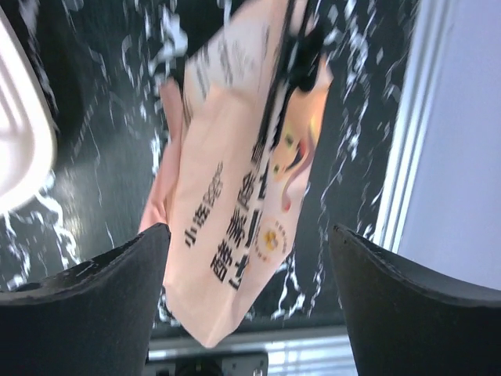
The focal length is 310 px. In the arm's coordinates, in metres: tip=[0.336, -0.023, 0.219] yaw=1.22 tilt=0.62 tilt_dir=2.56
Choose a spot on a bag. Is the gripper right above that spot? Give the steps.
Bag: pixel (228, 189)
Going straight down, the gripper lands at: (236, 195)
Error right in the picture ≈ -0.004 m
Error up in the picture ≈ 0.000 m
Picture right, in the arm's axes = (cos(yaw), sin(yaw)) = (cos(1.22), sin(1.22)) = (0.344, 0.939)
Picture up, in the arm's axes = (-sin(yaw), cos(yaw)) = (-0.939, 0.344)
Move = error right × picture right + error up × picture up = -0.004 × (0.344, 0.939) + 0.000 × (-0.939, 0.344) = (-0.001, -0.004) m
New position = tip + move = (0.336, -0.023) + (-0.001, -0.004) = (0.335, -0.027) m
Distance to move = √((-0.001)² + (-0.004)²) = 0.004 m
Lined up (within 0.02 m)? 0.004 < 0.02, so yes
